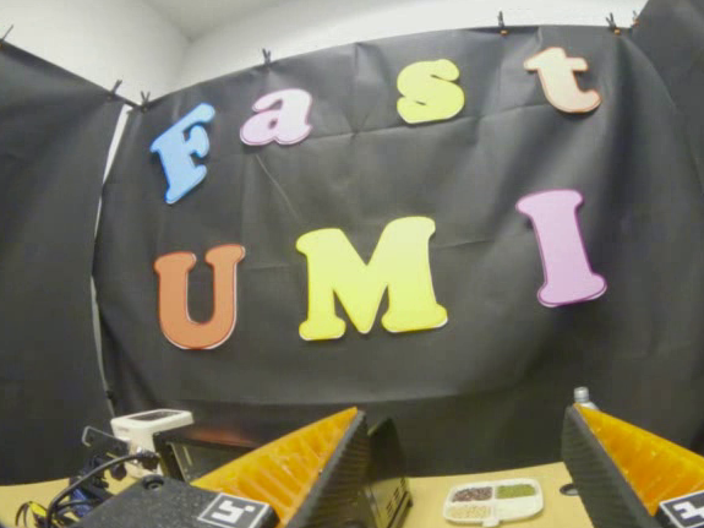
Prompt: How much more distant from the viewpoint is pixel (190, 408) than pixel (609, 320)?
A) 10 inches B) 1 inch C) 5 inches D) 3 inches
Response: A) 10 inches

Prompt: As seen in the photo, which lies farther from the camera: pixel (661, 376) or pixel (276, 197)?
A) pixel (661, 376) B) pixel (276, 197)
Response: B) pixel (276, 197)

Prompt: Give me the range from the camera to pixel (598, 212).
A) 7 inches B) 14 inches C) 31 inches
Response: C) 31 inches

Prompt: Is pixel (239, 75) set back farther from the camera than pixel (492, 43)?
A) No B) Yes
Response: B) Yes

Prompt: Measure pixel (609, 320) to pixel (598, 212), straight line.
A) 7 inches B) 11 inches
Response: B) 11 inches

